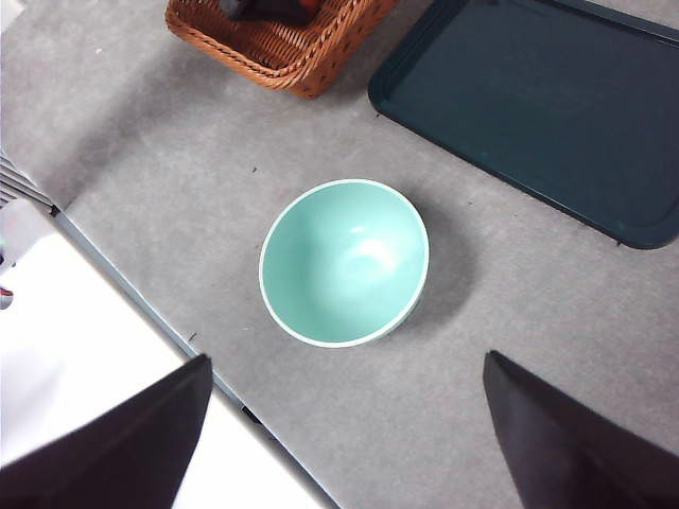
Distance from the end of the fingers to the teal bowl near (346, 262), please. In m, please. Round it. Just the number. 0.26
